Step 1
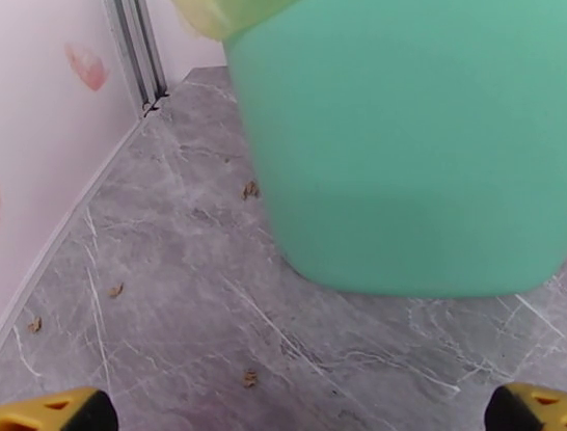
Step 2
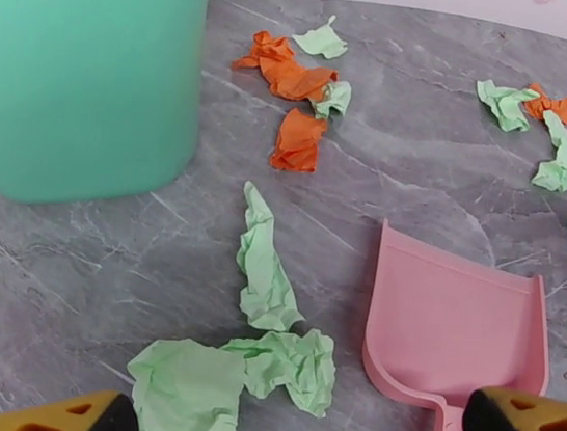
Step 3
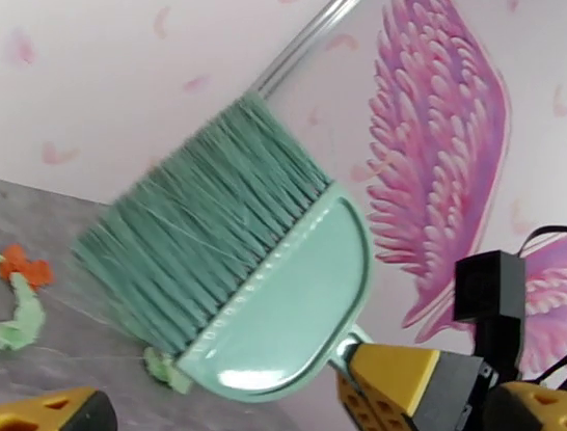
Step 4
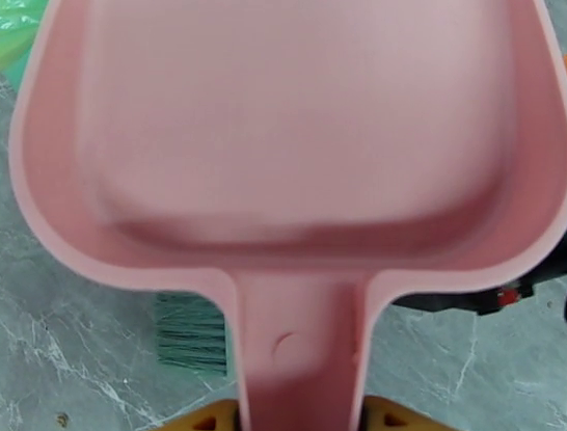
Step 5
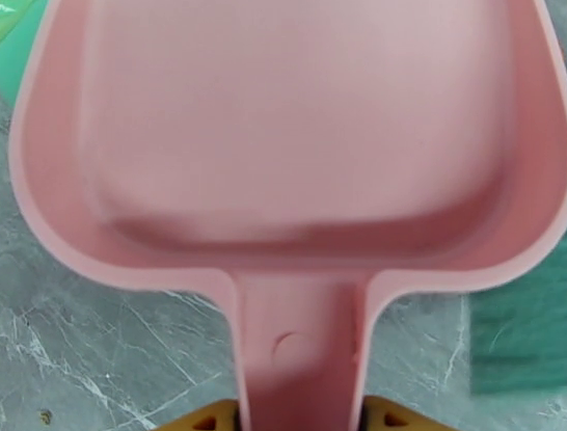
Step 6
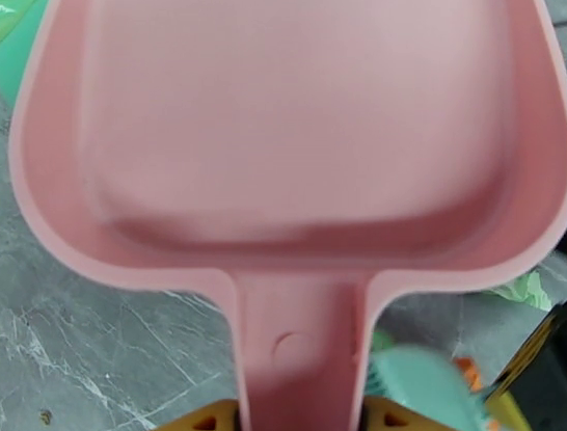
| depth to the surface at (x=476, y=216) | 11.0cm |
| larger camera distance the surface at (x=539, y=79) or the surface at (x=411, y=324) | the surface at (x=411, y=324) |
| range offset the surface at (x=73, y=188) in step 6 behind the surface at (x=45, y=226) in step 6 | 2.5cm |
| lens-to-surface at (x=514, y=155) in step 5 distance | 10.8cm |
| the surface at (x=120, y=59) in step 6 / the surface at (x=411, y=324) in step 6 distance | 28.7cm |
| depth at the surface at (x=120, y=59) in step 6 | 11.0cm |
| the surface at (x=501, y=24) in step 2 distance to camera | 54.4cm |
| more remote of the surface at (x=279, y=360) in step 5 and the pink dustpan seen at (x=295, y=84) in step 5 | the pink dustpan seen at (x=295, y=84) in step 5 |
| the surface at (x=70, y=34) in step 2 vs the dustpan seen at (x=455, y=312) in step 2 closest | the surface at (x=70, y=34) in step 2 |
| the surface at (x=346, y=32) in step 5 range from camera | 11.2cm |
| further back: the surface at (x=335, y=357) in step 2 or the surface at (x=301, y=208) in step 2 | the surface at (x=301, y=208) in step 2 |
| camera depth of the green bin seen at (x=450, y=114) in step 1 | 13.1cm |
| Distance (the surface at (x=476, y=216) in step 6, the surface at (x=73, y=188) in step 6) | 10.6cm |
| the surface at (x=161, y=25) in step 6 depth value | 11.1cm |
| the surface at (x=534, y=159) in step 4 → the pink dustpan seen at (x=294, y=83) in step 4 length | 6.7cm |
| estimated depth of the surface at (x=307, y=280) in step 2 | 29.0cm |
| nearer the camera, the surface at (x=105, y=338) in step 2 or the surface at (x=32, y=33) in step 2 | the surface at (x=32, y=33) in step 2 |
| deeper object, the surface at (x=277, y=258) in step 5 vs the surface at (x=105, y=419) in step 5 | the surface at (x=105, y=419) in step 5 |
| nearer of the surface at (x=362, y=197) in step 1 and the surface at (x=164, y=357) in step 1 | the surface at (x=362, y=197) in step 1 |
